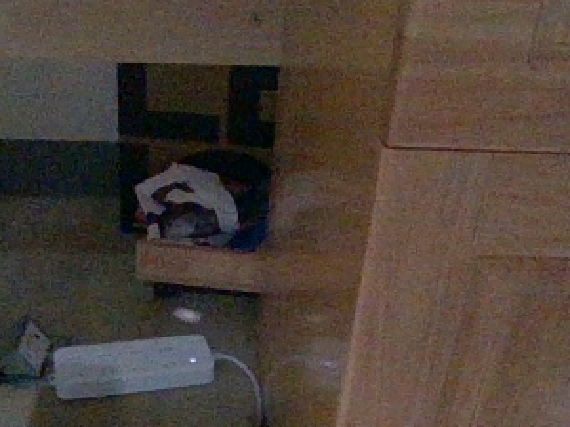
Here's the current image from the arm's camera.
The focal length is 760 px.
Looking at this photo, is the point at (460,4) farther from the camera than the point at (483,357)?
nope

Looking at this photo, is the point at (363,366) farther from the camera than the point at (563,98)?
yep

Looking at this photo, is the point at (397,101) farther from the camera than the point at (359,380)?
nope

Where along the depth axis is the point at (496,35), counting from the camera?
approx. 390 millimetres

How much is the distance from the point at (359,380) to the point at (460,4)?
approx. 233 millimetres

